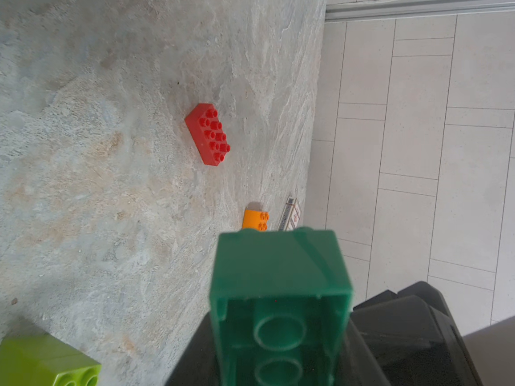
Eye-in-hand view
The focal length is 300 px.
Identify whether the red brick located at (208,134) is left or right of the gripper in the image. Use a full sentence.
With respect to the fingers, the red brick located at (208,134) is located on the left.
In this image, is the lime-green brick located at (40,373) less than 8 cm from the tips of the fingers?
Nope.
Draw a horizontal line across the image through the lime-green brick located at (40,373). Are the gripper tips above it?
Yep.
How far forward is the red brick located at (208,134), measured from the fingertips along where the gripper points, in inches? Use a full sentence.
The red brick located at (208,134) lies ahead of the gripper tips, along the gripper axis, by 9.5 in.
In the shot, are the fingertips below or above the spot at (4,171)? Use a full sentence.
In the shot, the fingertips are below the spot at (4,171).
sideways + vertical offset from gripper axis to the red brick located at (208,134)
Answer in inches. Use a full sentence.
In gripper coordinates, pointing the fingers straight at the red brick located at (208,134) calls for a shift of 3.2 in to the left and 1.6 in down.
